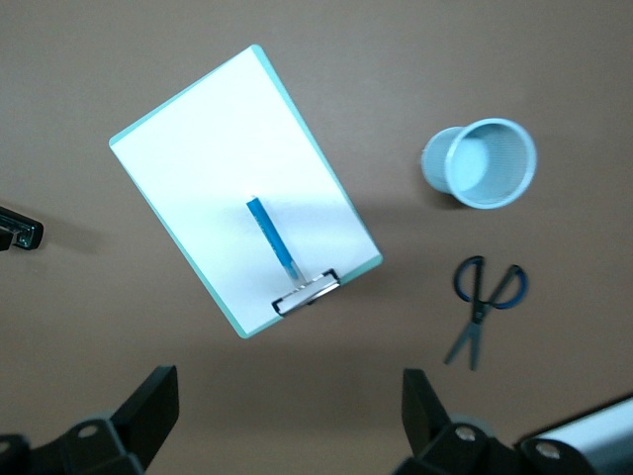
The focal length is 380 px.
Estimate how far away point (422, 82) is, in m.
0.457
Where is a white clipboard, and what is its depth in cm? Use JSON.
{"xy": [241, 227], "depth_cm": 49.3}
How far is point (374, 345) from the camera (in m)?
0.528
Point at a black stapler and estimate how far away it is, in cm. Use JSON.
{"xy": [17, 229], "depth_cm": 48.0}
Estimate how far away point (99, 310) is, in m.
0.519
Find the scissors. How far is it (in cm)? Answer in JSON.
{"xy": [481, 305], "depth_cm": 51.3}
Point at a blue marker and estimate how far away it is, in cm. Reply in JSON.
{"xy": [270, 235], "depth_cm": 48.1}
